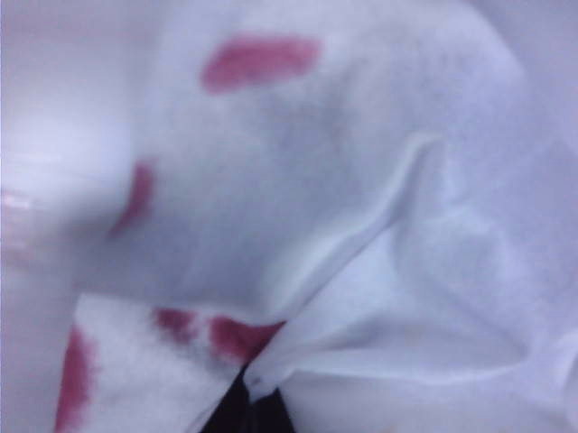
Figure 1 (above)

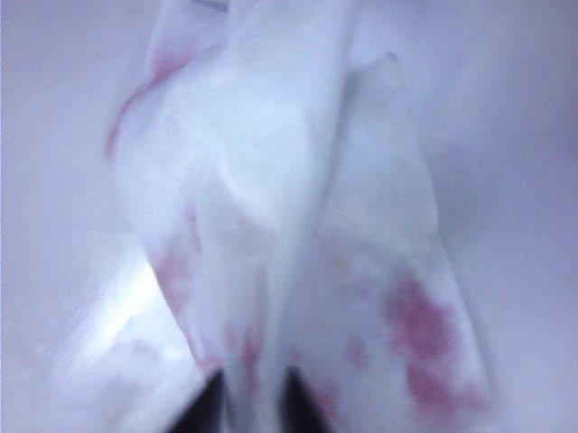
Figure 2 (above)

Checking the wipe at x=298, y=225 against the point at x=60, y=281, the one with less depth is the wipe at x=298, y=225.
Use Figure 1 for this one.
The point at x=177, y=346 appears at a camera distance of 105 millimeters.
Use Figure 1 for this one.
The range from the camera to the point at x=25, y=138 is 98 millimeters.
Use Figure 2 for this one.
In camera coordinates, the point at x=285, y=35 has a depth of 135 millimeters.
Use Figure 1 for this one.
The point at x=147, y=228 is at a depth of 104 millimeters.
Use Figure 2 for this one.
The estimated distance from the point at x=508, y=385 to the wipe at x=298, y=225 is 90 millimeters.
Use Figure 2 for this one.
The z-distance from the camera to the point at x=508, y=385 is 140 millimeters.
